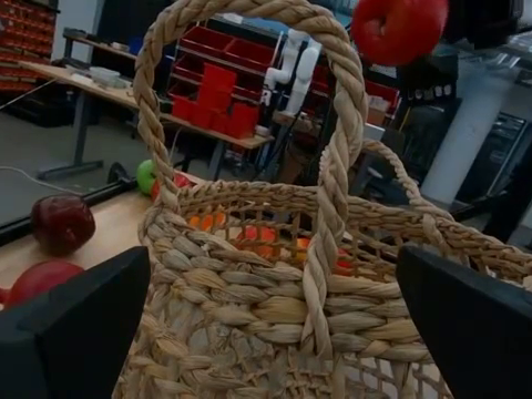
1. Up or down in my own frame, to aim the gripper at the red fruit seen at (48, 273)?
down
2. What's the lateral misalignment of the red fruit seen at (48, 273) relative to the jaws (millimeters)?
193 to the left
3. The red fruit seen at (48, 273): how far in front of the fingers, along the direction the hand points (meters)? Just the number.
0.188
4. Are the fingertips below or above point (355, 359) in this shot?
above
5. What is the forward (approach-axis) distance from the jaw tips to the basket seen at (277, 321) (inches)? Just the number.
0.6
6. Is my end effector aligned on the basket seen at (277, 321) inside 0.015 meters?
no
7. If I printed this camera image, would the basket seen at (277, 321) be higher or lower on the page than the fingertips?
lower
